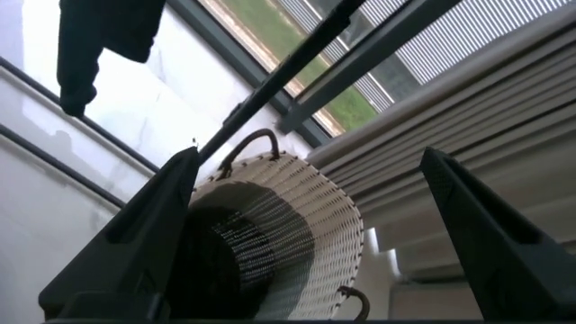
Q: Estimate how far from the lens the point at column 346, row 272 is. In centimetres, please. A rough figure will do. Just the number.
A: 63
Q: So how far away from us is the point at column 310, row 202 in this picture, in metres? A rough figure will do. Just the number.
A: 0.78
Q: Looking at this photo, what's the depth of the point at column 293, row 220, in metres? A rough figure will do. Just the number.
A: 0.83
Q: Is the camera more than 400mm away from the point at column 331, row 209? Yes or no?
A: yes
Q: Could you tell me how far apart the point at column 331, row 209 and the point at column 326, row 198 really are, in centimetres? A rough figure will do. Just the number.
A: 3
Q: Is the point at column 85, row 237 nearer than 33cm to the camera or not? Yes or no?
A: no
